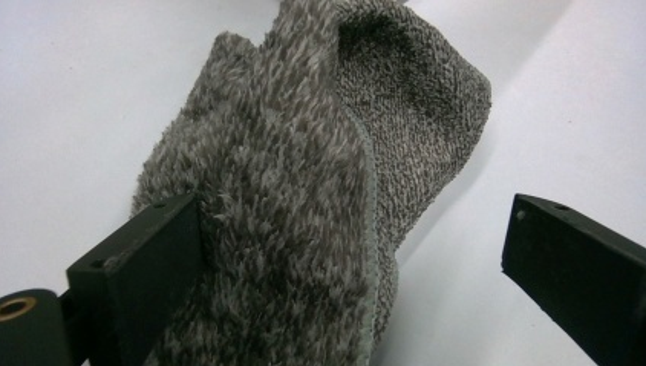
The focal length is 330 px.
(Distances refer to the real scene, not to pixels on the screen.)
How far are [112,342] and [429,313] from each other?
11.1cm

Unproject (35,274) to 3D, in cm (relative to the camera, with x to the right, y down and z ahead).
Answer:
(-11.1, 3.6, 12.7)

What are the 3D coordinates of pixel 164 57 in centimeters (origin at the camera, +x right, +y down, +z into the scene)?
(-9.4, -7.4, 19.4)

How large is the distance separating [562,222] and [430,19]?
0.676 feet

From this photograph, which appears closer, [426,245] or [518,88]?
[426,245]

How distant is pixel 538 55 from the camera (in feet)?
0.727

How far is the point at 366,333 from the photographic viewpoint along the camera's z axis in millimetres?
98

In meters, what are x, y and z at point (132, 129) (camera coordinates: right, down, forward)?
(-0.096, -0.027, 0.166)

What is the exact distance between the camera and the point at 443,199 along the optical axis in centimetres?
15.8

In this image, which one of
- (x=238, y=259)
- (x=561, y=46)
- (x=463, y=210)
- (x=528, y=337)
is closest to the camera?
(x=238, y=259)

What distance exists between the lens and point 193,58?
0.195 m

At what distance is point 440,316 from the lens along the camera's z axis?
130mm

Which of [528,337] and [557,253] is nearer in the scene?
[557,253]

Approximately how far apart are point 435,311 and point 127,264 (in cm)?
11.4

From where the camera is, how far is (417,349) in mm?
123

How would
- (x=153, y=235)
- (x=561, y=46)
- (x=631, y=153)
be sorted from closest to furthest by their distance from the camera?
(x=153, y=235) < (x=631, y=153) < (x=561, y=46)

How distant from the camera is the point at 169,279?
2.71 inches

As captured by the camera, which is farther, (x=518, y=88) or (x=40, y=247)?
(x=518, y=88)

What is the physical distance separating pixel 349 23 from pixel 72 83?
0.501 ft

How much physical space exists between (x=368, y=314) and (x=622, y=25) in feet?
0.990

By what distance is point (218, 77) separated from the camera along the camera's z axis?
5.84 inches

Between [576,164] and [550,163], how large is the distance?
0.014 meters

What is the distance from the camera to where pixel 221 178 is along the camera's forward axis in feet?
0.297
